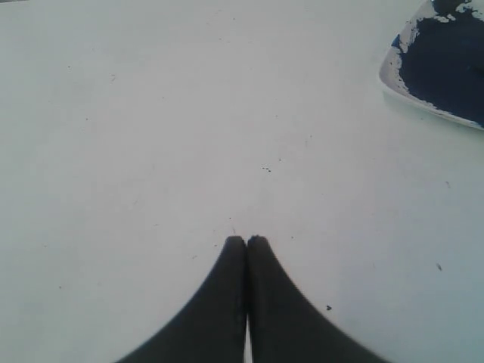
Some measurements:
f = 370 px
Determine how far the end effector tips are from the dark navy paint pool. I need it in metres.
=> approximately 0.367 meters
